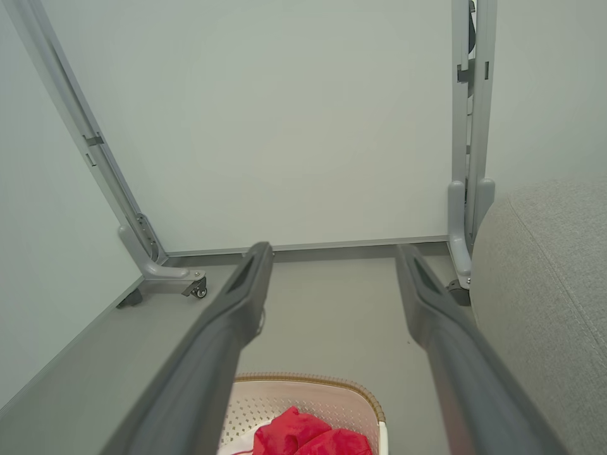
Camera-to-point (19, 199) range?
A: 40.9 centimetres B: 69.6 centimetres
B
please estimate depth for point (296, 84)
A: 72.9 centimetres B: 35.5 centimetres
A
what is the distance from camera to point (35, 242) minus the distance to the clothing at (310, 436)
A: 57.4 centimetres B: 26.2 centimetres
B
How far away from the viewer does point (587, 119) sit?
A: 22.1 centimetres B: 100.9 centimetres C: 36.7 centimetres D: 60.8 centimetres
D
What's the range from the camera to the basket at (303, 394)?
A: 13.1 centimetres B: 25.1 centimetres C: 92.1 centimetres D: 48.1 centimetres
D
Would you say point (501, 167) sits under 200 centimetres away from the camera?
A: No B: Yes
B
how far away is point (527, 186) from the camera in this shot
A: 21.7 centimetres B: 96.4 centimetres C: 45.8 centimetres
C
